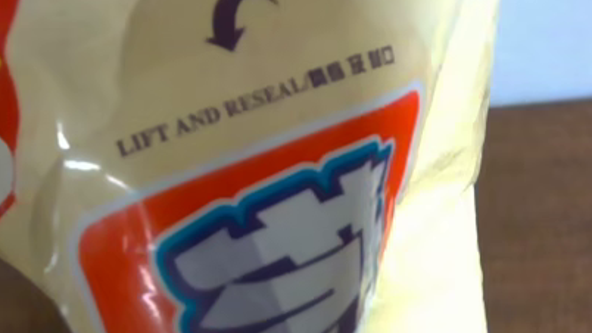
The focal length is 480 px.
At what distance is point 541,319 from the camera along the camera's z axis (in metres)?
0.209

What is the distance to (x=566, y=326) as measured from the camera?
20.6 cm

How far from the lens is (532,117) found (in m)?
0.269

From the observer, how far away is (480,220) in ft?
0.778

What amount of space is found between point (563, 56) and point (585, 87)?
0.030 metres

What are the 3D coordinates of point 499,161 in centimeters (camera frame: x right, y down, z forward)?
(10.5, -0.2, 25.5)

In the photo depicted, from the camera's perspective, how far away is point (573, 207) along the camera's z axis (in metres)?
0.236

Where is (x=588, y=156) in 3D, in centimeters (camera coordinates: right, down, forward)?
(14.7, -0.4, 25.1)

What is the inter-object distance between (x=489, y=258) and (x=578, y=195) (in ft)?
0.185

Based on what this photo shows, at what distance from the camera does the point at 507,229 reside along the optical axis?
0.766 feet

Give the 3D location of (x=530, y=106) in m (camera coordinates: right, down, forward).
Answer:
(0.128, -0.032, 0.272)

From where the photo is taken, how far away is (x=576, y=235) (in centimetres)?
22.8

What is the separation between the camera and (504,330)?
0.207 m

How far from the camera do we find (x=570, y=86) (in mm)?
266
